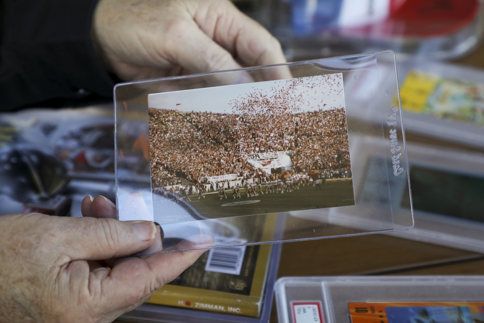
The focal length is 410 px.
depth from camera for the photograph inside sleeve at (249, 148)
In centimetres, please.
26.8 centimetres
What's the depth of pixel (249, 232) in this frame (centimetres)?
26.6 centimetres
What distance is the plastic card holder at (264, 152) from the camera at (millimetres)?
267 millimetres
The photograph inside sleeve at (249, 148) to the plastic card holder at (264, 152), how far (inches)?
0.4 inches
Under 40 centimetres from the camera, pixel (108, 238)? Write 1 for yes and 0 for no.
1
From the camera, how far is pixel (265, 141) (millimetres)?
269 millimetres
